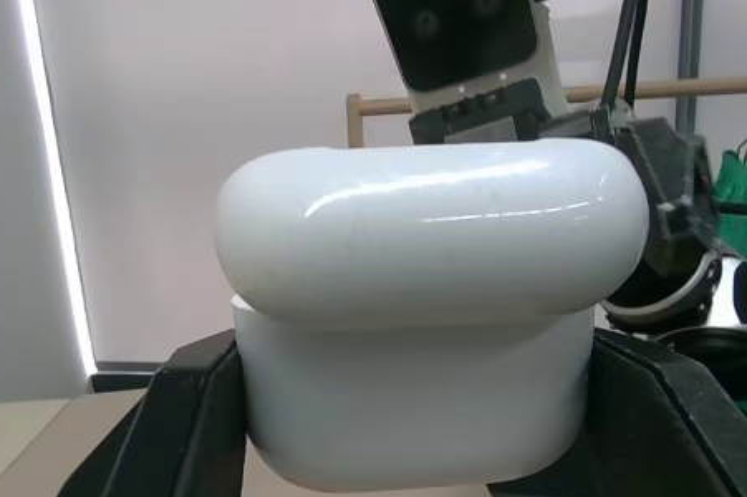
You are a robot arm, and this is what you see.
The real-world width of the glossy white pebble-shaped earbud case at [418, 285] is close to 4.7 cm.
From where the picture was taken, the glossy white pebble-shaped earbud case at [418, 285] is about 7.5 cm away.
